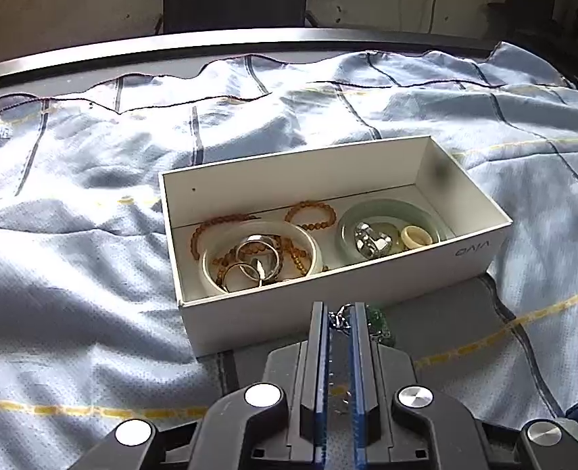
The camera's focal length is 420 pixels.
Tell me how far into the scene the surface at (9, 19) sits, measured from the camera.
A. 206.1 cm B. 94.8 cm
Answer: B
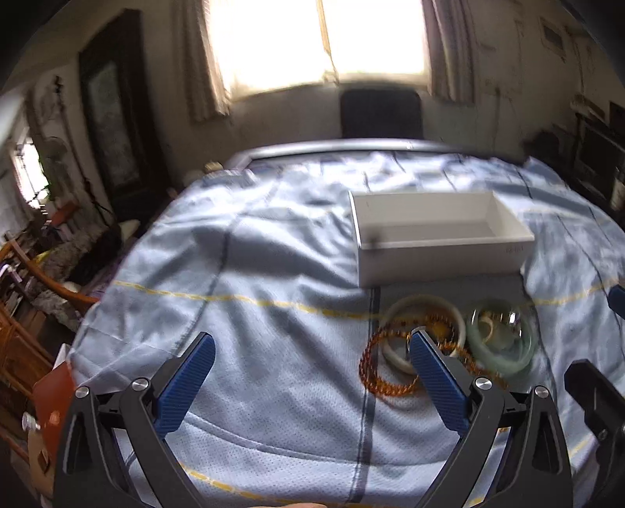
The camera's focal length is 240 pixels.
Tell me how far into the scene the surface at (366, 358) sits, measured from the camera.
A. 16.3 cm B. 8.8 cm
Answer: A
